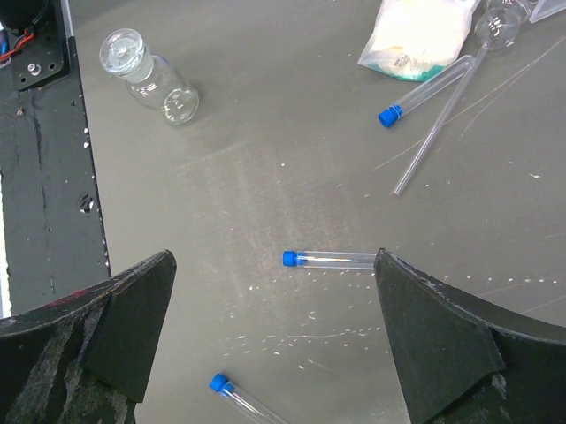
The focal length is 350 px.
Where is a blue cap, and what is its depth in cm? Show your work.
Location: (390, 115)
Edge pixels: (381, 123), (398, 106)
Size in the image = √((398 - 381)² + (123 - 106)²) = 24 px
True size ≈ 2.0 cm
Depth = focal length × true size / size in the image = 350 × 2.0 / 24 = 29.2 cm
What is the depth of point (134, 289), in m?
0.109
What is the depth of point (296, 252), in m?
0.288
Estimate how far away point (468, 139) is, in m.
0.276
